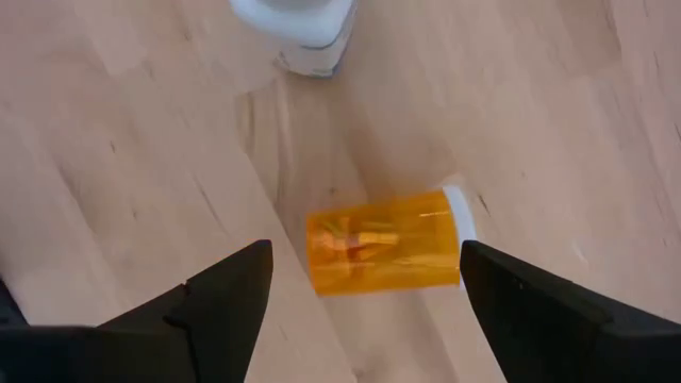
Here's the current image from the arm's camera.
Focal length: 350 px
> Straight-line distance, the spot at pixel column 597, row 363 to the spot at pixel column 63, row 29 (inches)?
9.0 in
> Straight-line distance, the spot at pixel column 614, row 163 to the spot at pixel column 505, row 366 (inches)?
5.5 in
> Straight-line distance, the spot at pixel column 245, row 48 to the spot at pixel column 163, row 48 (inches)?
1.5 in
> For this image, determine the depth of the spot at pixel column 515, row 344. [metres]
0.080 m
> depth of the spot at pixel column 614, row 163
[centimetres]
16.9 cm
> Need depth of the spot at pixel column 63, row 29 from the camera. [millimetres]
162 mm
